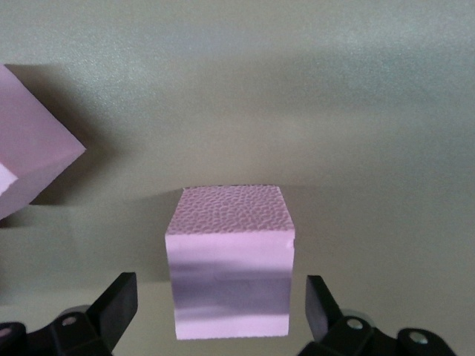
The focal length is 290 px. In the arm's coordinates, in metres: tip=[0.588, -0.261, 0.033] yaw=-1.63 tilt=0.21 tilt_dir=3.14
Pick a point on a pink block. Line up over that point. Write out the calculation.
Pink block: pixel (228, 262)
Going straight down, the gripper lands at: (221, 289)
Gap right in the image ≈ 0.005 m
Gap up in the image ≈ 0.031 m
Image right, in the arm's axes = (cos(yaw), sin(yaw)) = (cos(-1.63), sin(-1.63)) = (-0.059, -0.998)
Image up, in the arm's axes = (-sin(yaw), cos(yaw)) = (0.998, -0.059)
Move = gap right × image right + gap up × image up = 0.005 × (-0.059, -0.998) + 0.031 × (0.998, -0.059) = (0.031, -0.007) m
Goal = tip + move = (0.588, -0.261) + (0.031, -0.007) = (0.619, -0.268) m
Distance to move = √(0.031² + (-0.007)²) = 0.032 m
Lined up to begin with (within 0.02 m)? 0.032 ≥ 0.02, so no
